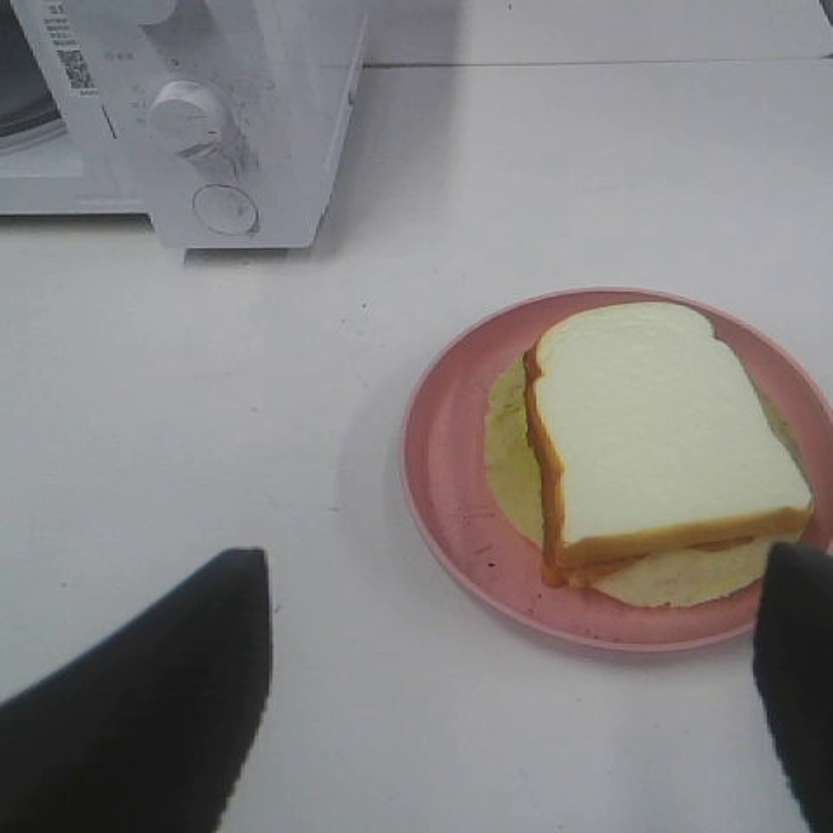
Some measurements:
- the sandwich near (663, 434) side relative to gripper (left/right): Right.
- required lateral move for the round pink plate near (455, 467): Left.
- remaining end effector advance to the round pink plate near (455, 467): 27.7 cm.
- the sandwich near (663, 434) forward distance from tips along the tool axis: 24.1 cm.
